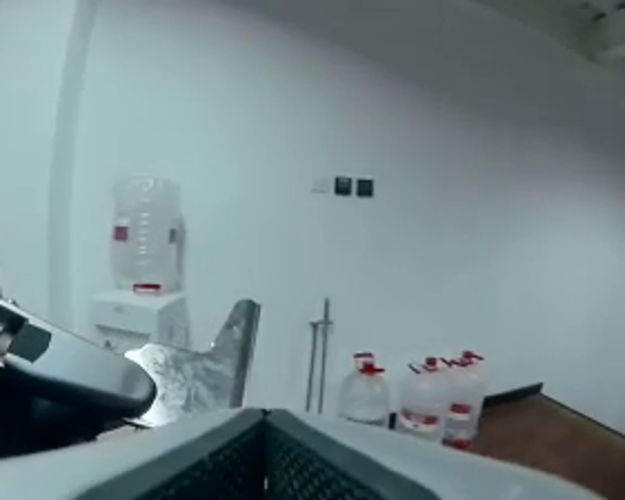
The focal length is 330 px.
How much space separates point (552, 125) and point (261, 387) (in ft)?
8.328

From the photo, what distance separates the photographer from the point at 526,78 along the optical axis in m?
1.972

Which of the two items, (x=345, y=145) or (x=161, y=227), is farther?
(x=345, y=145)

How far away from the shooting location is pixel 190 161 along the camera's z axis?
1.444 m

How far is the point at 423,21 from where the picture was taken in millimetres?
1715

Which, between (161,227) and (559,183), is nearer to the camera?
(161,227)

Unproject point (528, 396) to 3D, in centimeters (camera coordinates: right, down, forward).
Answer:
(166.7, 110.4, 229.0)

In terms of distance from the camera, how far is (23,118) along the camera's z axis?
1.014 m

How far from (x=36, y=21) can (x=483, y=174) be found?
242.5 centimetres

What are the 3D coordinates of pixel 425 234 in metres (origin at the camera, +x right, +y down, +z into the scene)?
(0.627, -0.085, 1.845)

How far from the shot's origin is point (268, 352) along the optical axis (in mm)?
1629

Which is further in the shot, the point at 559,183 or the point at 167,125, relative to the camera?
the point at 559,183

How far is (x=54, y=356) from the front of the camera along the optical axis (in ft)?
0.410

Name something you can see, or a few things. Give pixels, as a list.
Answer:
- clip (214, 352)

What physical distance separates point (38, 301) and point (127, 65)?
113.5 centimetres

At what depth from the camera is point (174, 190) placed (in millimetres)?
1224

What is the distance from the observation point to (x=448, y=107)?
5.960 feet

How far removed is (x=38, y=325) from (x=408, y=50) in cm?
206.6
